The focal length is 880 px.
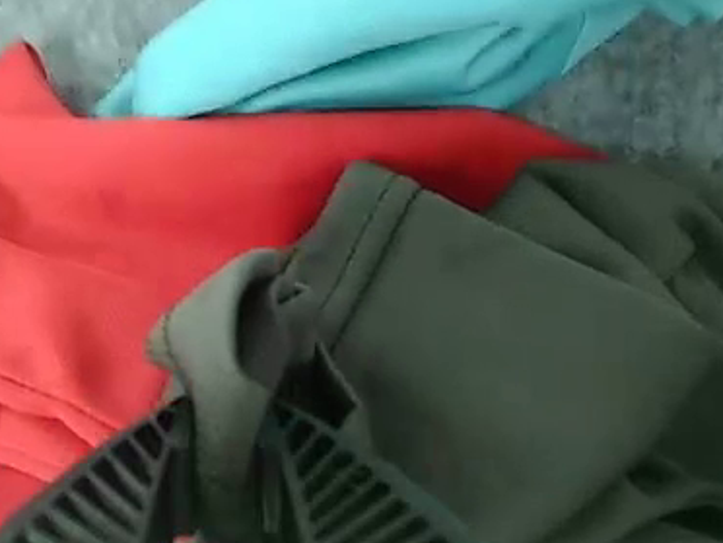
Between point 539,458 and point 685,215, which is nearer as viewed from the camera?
point 539,458

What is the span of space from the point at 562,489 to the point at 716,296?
2.77 inches

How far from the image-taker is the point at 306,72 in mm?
217

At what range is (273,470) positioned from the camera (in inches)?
4.69

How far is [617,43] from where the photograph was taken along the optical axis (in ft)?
0.878

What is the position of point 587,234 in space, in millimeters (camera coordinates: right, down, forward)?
(53, -9, 214)

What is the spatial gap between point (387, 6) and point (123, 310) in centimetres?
9.4

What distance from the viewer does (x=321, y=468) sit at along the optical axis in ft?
0.370

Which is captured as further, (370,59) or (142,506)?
(370,59)

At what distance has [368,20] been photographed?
0.680 feet

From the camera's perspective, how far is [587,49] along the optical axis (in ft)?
0.825

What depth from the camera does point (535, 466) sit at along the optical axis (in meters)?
0.178

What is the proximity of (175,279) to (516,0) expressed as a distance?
10.3 centimetres

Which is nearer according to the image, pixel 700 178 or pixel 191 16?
pixel 191 16

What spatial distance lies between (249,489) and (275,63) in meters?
0.118

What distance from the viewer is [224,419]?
12.4 cm

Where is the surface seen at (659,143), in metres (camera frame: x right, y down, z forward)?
(0.085, -0.037, 0.262)

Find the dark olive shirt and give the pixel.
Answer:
(535,337)
